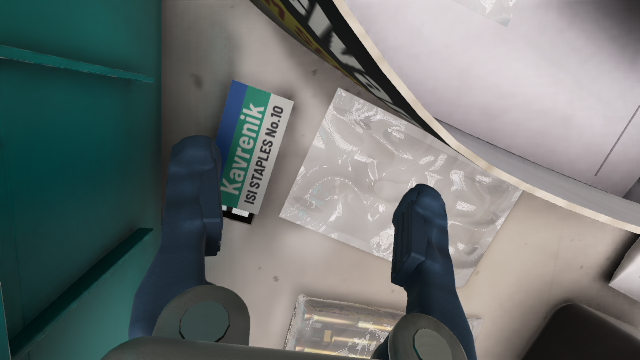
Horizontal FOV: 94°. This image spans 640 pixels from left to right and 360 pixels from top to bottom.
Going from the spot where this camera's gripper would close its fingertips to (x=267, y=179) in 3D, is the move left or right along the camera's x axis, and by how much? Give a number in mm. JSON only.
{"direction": "left", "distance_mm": 22}

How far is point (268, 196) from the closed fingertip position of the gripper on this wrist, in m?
0.043

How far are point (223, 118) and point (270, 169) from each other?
0.031 meters

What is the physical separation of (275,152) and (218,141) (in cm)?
2.6

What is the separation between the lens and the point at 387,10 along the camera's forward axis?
0.140m

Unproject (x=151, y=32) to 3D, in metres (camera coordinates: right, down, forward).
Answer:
(-0.069, -0.061, 0.124)

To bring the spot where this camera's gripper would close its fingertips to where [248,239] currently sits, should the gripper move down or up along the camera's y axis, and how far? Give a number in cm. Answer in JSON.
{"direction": "down", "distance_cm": 3.1}

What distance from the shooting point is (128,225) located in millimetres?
117

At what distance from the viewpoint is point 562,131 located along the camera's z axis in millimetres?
163

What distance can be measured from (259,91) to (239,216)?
0.206ft

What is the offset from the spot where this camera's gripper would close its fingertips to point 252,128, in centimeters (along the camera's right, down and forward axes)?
(-2.8, -2.4, 1.2)

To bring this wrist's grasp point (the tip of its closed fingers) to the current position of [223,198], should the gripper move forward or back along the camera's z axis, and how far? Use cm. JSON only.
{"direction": "forward", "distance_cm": 1.9}

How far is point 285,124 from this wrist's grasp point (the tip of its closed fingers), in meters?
0.032

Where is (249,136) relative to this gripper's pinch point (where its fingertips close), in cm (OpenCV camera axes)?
(-2.9, -2.0, 1.3)

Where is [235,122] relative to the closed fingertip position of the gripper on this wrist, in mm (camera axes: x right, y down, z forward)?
(-35, -26, 11)

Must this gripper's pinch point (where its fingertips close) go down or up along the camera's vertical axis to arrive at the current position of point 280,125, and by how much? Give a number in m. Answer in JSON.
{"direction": "up", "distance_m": 0.025}

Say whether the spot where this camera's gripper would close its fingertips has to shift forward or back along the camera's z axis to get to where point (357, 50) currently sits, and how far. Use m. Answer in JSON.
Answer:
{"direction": "back", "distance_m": 0.053}

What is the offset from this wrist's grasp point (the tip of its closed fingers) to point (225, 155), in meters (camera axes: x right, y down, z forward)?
(-0.041, -0.012, 0.014)

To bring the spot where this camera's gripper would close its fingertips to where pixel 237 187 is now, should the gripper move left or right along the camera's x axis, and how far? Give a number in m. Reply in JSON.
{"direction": "left", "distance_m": 0.036}

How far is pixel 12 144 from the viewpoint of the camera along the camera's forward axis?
6.1 cm
